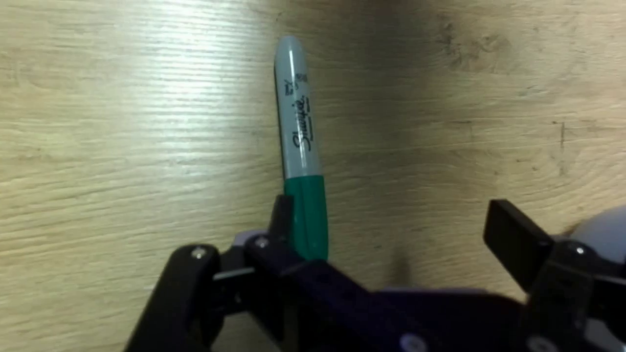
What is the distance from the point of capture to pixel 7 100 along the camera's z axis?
0.183m

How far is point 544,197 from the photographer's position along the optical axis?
271 mm

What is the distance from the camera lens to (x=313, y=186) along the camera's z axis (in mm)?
209

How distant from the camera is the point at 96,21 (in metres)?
0.200

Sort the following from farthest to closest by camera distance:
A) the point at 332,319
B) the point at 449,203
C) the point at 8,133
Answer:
1. the point at 449,203
2. the point at 8,133
3. the point at 332,319

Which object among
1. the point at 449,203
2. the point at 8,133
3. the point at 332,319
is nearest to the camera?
the point at 332,319

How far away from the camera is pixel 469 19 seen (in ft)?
0.905

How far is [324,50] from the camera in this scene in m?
0.238

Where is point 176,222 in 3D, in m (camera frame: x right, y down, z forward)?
(-0.076, 0.025, 0.198)

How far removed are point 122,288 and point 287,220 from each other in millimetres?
112

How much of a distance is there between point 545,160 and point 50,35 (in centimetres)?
33.6

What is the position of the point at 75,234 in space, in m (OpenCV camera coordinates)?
(-0.123, 0.029, 0.184)

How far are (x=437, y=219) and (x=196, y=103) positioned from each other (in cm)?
17.2

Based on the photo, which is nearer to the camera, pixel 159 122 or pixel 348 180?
pixel 159 122

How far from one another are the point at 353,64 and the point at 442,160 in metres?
0.091

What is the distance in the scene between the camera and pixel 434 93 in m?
0.258

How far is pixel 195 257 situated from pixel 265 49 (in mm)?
160

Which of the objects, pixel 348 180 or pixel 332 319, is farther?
pixel 348 180

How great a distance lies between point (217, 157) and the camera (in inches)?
8.24

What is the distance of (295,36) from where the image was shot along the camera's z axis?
0.233 meters

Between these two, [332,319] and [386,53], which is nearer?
[332,319]

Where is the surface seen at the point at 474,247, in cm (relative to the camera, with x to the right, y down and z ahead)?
(11.1, 4.9, 24.9)

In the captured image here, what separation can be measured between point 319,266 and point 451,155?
18.9 cm
